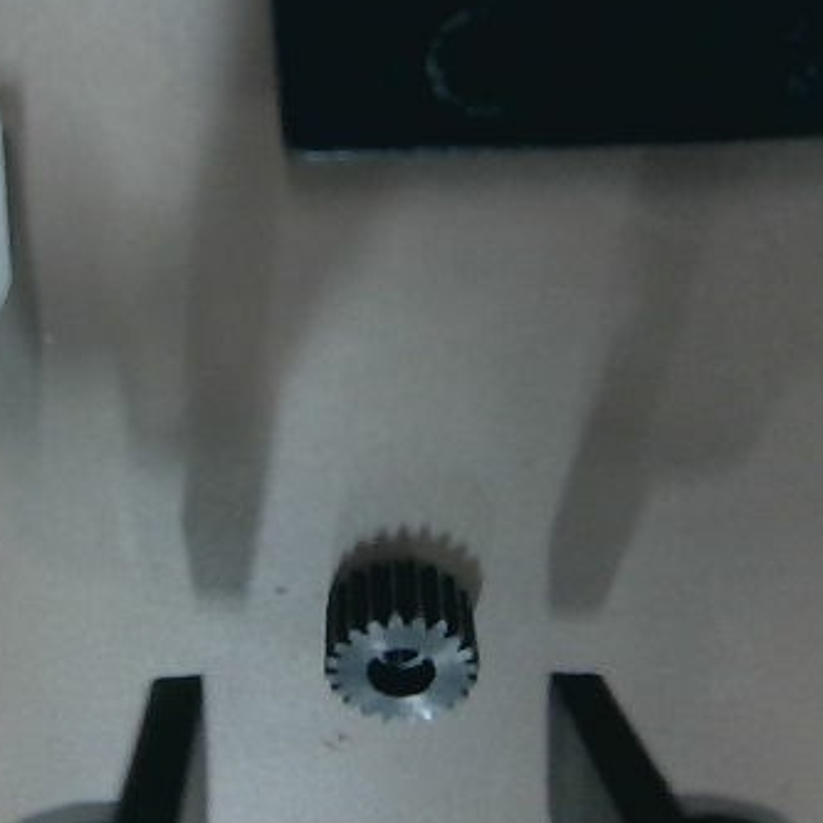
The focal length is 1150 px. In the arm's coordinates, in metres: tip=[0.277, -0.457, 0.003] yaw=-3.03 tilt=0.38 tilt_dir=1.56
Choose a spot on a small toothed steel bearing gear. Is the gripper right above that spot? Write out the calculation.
Small toothed steel bearing gear: at (404, 638)
Going straight down, the gripper lands at: (374, 722)
Error right in the picture ≈ 0.004 m
Error up in the picture ≈ 0.016 m
Picture right, in the arm's axes = (cos(yaw), sin(yaw)) = (cos(-3.03), sin(-3.03)) = (-0.994, -0.111)
Picture up, in the arm's axes = (-sin(yaw), cos(yaw)) = (0.111, -0.994)
Move = error right * picture right + error up * picture up = 0.004 * (-0.994, -0.111) + 0.016 * (0.111, -0.994) = (-0.002, -0.016) m
Goal = tip + move = (0.277, -0.457) + (-0.002, -0.016) = (0.275, -0.473) m
Distance to move = sqrt((-0.002)^2 + (-0.016)^2) = 0.016 m
Lined up (within 0.02 m)? 0.016 < 0.02, so yes
